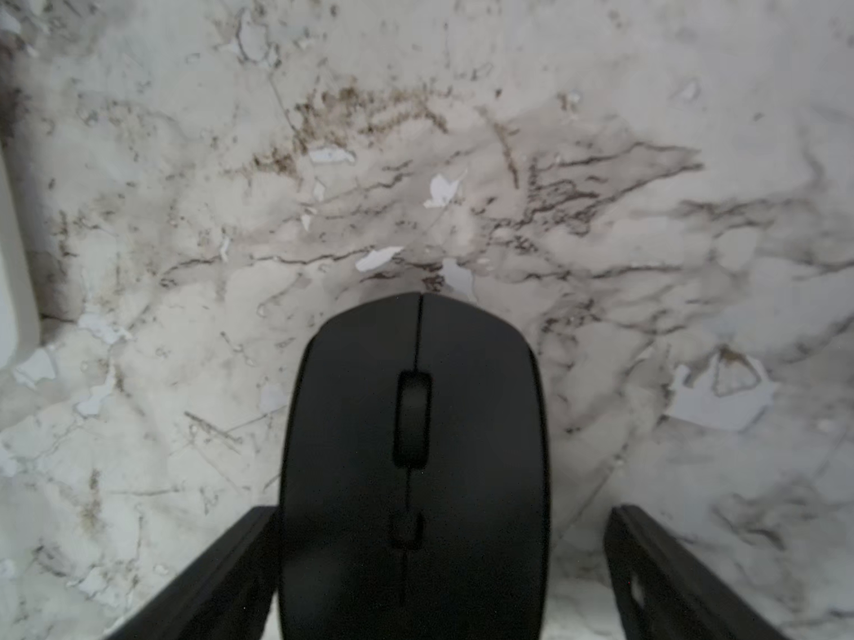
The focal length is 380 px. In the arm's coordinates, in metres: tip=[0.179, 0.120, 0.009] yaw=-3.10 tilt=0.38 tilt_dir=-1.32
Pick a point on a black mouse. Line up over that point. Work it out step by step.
Black mouse: pixel (411, 450)
Where the gripper would land: (454, 535)
Gap right in the picture ≈ -0.009 m
Gap up in the picture ≈ 0.026 m
Picture right, in the arm's axes = (cos(yaw), sin(yaw)) = (cos(-3.10), sin(-3.10)) = (-0.999, -0.042)
Picture up, in the arm's axes = (-sin(yaw), cos(yaw)) = (0.042, -0.999)
Move = gap right × picture right + gap up × picture up = -0.009 × (-0.999, -0.042) + 0.026 × (0.042, -0.999) = (0.010, -0.026) m
Goal = tip + move = (0.179, 0.120) + (0.010, -0.026) = (0.189, 0.094) m
Length of the move = √(0.010² + (-0.026)²) = 0.028 m
Lined up before moving (within 0.02 m)? 0.028 ≥ 0.02, so no
